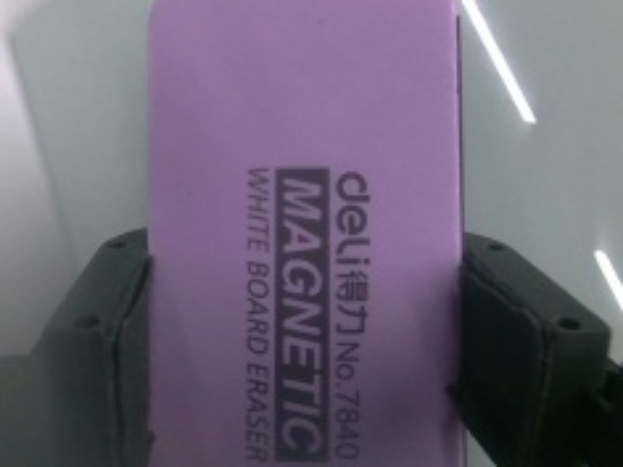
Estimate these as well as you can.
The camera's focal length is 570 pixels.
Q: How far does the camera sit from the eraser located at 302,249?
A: 7.9 cm.
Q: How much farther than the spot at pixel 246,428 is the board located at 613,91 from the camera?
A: 3.2 cm.
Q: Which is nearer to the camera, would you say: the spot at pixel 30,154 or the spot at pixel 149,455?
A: The spot at pixel 149,455.
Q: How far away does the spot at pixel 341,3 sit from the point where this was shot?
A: 8.1 cm.
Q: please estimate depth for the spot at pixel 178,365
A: 7.7 cm.
